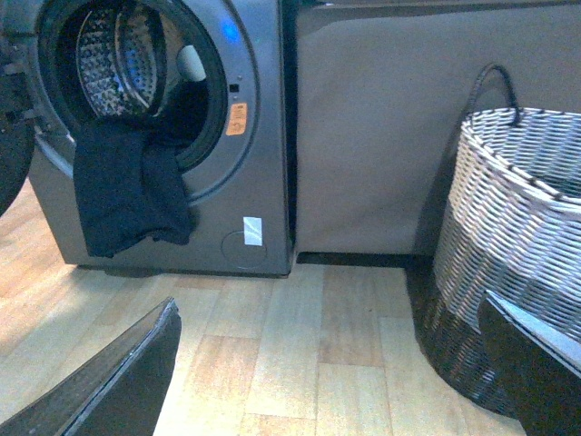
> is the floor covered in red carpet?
No, the floor is light wood-look planks.
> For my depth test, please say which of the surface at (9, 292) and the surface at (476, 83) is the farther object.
the surface at (9, 292)
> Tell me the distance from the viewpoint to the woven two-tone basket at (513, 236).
48.5 centimeters
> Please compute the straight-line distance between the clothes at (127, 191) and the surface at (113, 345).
74.9 centimeters
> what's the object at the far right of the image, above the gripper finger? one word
Basket
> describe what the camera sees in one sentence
A grey front-loading washing machine with dark fabric hanging out of its open door, a woven basket to the right, and a light wood floor, with gripper fingers at the lower edges.
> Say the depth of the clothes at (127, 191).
75.7 centimeters
